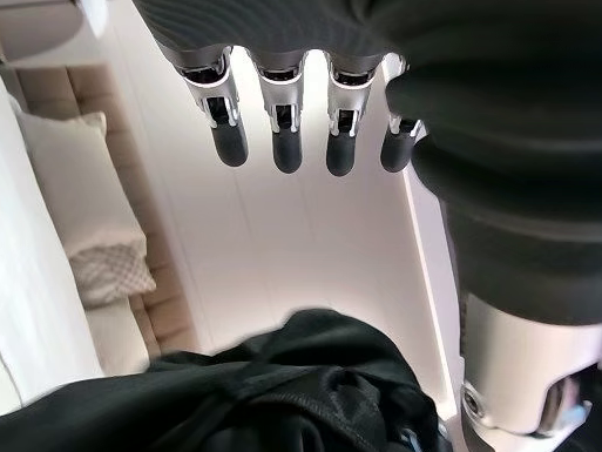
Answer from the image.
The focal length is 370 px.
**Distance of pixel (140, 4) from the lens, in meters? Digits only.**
0.072

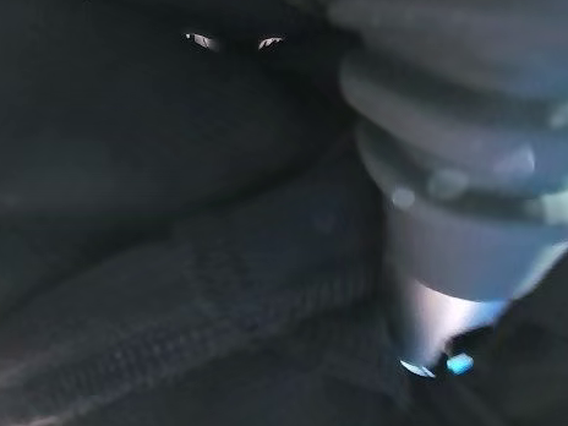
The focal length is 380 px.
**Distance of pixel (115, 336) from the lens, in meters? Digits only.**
0.061

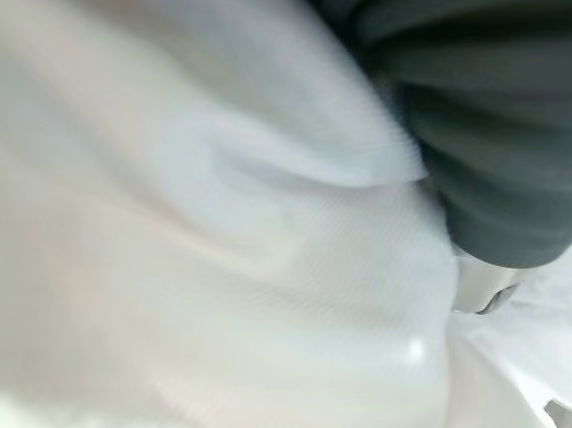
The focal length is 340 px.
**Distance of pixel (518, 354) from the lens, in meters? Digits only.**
0.110

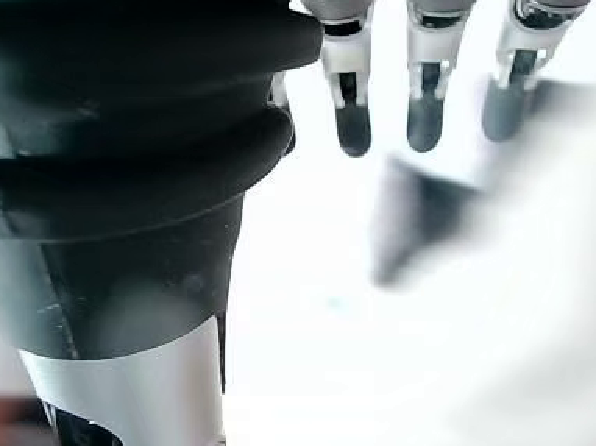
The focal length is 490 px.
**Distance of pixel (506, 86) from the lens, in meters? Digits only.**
0.150

